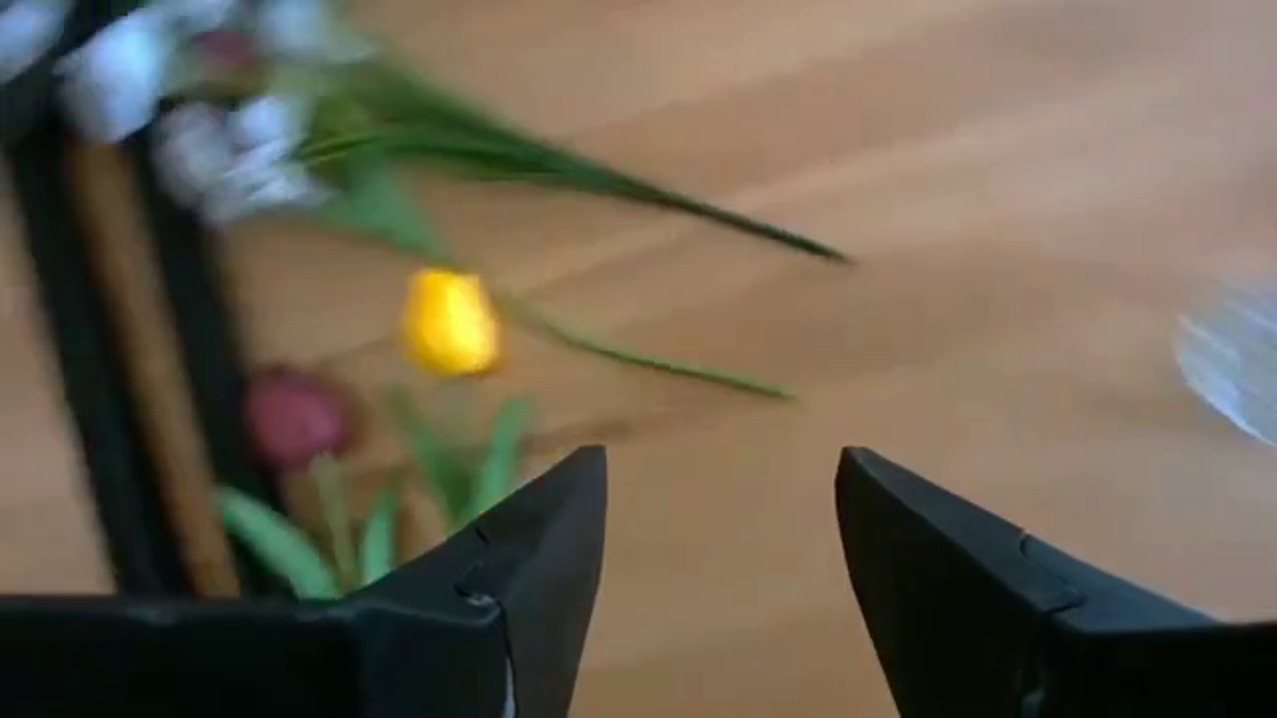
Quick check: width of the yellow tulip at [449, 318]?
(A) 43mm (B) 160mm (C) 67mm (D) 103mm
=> A
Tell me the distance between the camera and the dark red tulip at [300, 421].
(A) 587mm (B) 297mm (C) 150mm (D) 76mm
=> B
